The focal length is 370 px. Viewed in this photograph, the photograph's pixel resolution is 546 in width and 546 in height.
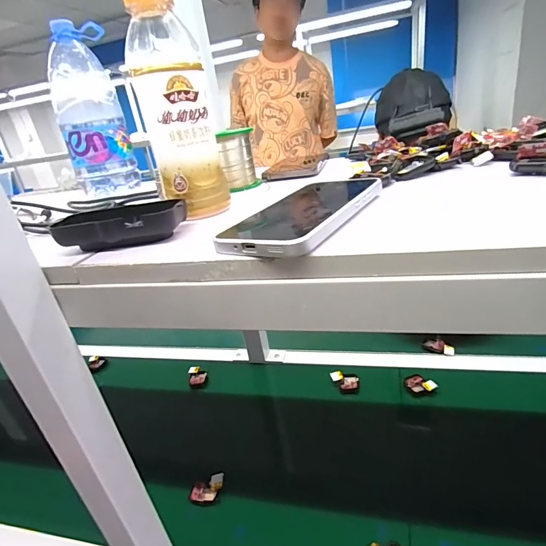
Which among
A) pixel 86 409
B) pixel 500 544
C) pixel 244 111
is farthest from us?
pixel 244 111

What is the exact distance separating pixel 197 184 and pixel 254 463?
0.828 m

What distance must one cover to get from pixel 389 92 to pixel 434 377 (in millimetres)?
640

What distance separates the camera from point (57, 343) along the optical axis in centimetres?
30.4

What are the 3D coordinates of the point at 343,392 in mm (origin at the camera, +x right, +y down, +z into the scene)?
(135, 226, 686)

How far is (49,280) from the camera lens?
30.1 cm

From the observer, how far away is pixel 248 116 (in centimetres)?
156.7

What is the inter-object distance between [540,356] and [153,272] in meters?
0.736

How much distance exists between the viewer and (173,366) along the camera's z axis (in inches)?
34.21

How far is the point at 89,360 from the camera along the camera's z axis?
913 millimetres

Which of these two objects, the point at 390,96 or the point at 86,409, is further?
the point at 390,96

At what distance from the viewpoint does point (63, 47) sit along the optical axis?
549 millimetres

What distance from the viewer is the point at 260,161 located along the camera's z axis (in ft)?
5.174

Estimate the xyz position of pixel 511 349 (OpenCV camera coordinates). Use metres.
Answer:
(0.477, 0.154, 0.718)

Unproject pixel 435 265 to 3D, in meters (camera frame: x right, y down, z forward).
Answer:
(0.098, -0.005, 0.219)

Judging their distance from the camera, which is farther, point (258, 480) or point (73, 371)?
point (258, 480)

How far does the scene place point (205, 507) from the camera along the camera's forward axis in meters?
0.526

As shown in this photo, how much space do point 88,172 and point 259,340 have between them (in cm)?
45.7

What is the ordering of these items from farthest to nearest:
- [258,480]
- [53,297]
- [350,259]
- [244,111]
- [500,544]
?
[244,111], [258,480], [500,544], [53,297], [350,259]

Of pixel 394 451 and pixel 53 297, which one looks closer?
pixel 53 297

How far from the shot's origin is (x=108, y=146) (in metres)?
0.577

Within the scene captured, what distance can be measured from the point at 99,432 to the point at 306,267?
0.271 metres

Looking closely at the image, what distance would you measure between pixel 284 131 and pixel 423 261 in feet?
4.650
